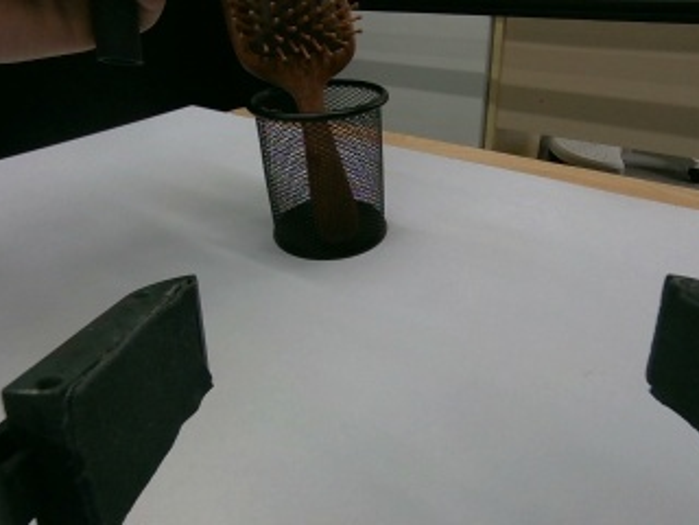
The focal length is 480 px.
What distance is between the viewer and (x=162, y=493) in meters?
0.188

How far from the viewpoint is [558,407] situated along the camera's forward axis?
8.11 inches

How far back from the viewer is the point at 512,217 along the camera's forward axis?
1.177ft

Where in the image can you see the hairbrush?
(293, 42)

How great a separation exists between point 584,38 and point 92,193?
127.9 cm

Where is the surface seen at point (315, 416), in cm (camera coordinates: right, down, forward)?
(-1.5, 6.9, 21.3)

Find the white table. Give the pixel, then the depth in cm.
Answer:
[446,362], 23.5 cm

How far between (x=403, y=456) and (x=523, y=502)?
0.049 metres

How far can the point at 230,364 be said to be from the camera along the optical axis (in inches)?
9.66

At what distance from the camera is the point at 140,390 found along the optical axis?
0.235 feet

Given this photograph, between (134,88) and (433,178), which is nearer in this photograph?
(433,178)

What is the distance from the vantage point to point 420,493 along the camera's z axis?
0.179 m

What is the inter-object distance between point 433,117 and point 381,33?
0.318 metres

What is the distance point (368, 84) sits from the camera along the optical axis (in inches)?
12.70

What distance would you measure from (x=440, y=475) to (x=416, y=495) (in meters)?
0.013

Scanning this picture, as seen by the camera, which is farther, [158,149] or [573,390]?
[158,149]

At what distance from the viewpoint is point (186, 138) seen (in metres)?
0.565

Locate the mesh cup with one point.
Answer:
[320,173]

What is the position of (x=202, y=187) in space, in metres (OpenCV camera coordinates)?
(-0.133, -0.069, 0.442)

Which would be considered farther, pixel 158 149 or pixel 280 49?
pixel 158 149
